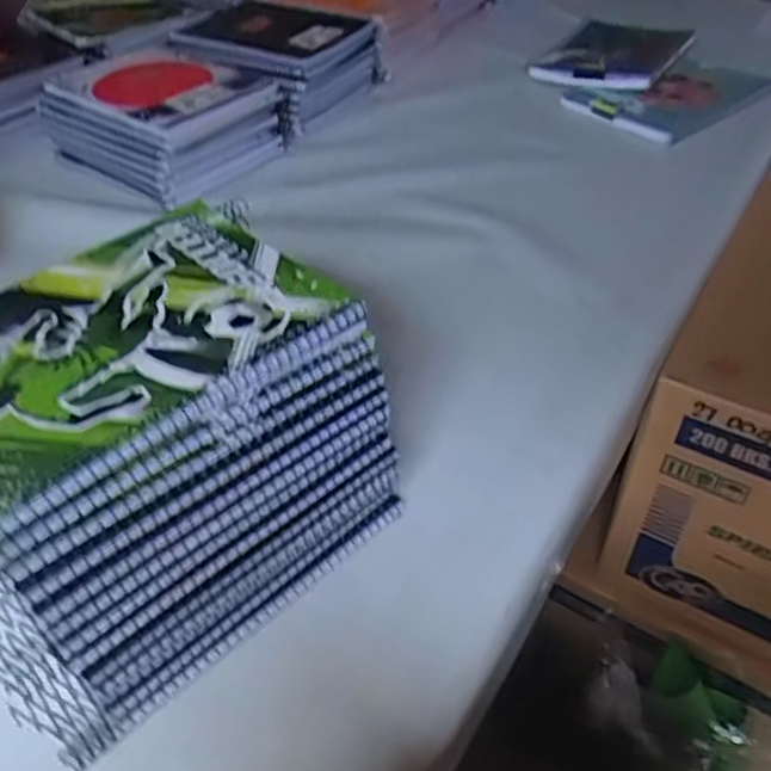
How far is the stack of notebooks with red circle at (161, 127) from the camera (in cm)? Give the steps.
Edge pixels: (39, 112), (280, 112)
Actual span: about 26.0 cm
Apparent span = 280 - 39 = 241 px
Focal length: about 750 px
Distance from the camera = focal length * actual span / apparent span = 750 * 26.0 / 241 = 80.9 cm
